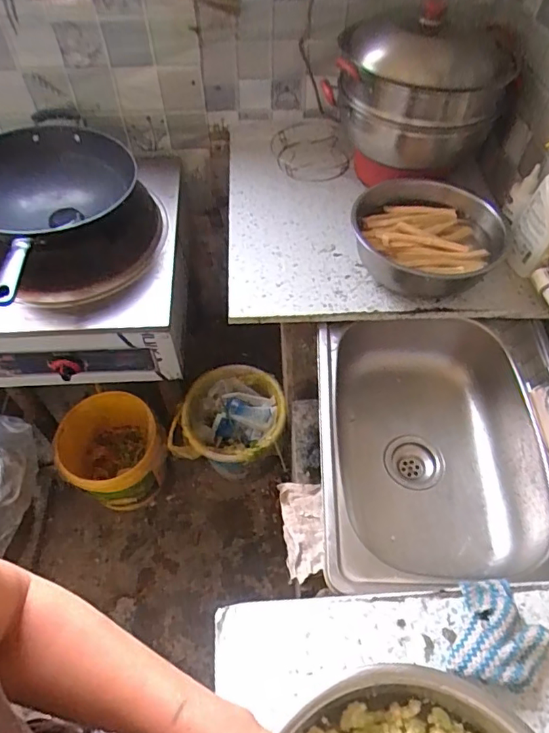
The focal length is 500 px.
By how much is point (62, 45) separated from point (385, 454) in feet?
3.52

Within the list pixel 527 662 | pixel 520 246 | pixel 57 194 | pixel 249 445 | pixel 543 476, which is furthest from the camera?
pixel 249 445

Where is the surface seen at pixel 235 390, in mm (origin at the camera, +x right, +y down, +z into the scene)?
(-104, 64, 1344)

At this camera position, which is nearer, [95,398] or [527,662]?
[527,662]

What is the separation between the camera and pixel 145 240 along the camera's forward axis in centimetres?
104.3

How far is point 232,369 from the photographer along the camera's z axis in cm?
133.8

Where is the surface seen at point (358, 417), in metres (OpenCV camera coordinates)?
(0.160, 0.098, 0.964)

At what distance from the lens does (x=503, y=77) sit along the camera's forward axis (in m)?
0.81

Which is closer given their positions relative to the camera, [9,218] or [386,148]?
[386,148]

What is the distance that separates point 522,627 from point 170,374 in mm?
795

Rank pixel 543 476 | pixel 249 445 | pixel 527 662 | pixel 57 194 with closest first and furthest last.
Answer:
pixel 527 662, pixel 543 476, pixel 57 194, pixel 249 445

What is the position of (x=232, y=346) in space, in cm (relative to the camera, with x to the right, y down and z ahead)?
(-14.8, -7.0, 175.9)

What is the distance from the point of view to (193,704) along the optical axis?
378mm

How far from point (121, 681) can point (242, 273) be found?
2.342ft

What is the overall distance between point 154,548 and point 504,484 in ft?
3.08

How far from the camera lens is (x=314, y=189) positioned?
1062 millimetres

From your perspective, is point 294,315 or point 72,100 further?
point 72,100

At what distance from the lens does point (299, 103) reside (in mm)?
1070

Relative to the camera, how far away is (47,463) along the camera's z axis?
146.3 cm

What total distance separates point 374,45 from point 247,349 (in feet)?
3.52

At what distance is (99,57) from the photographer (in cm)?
96.4

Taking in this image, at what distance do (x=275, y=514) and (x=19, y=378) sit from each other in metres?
0.73

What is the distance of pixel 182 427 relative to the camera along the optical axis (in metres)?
1.26
